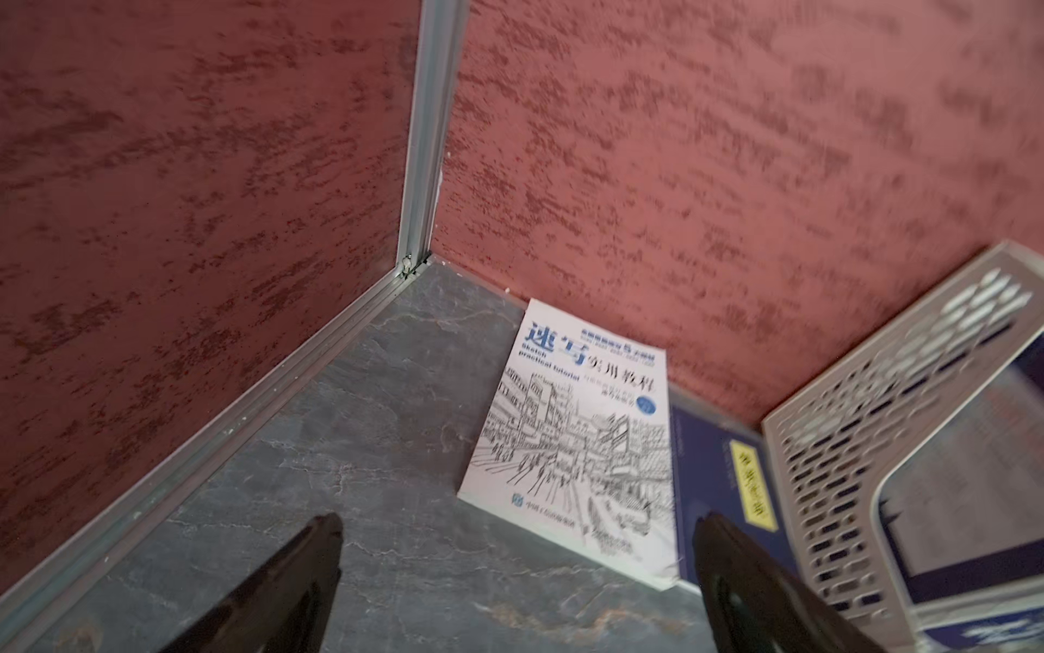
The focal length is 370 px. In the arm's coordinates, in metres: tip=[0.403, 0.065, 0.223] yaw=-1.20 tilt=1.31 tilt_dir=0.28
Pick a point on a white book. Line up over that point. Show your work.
White book: pixel (571, 470)
Spot straight below the gripper: below the picture
Offset right in the picture: about 0.117 m
Offset up in the picture: about 0.127 m
Picture right, in the arm's axes = (cos(yaw), sin(yaw)) = (cos(-1.20), sin(-1.20)) = (0.362, -0.932)
Picture up, in the arm's axes = (-sin(yaw), cos(yaw)) = (0.932, 0.362)
Move = offset right * picture right + offset up * picture up = 0.117 * (0.362, -0.932) + 0.127 * (0.932, 0.362) = (0.161, -0.063) m
Target = tip + move = (0.403, 0.065) + (0.161, -0.063) = (0.564, 0.002) m
Distance to move = sqrt(0.161^2 + (-0.063)^2) = 0.173 m
Already lined up (within 0.02 m)? 0.173 >= 0.02, so no
